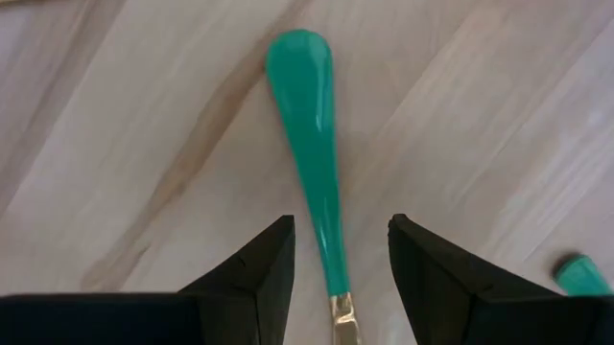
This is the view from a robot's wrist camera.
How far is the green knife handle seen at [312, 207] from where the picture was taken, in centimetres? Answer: 11.7 cm
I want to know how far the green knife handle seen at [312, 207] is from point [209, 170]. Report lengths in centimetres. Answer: 4.1 cm
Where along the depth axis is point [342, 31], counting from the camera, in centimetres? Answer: 10.7 cm
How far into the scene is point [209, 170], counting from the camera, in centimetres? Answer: 11.4 cm
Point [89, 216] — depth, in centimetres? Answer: 11.3 cm
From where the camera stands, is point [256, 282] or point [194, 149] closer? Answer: point [256, 282]
